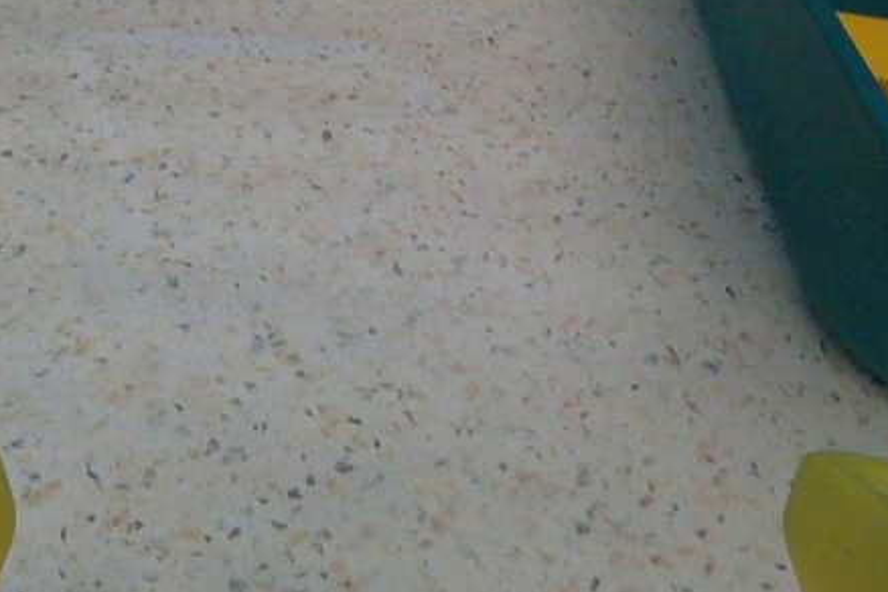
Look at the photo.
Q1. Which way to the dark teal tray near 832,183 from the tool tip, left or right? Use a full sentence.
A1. Aligning the TCP with the dark teal tray near 832,183 requires a shift to the right.

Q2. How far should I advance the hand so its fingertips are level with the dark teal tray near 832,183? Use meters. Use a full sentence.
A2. Projected onto the approach axis, the distance from the fingertips to the dark teal tray near 832,183 comes to 0.102 meters.

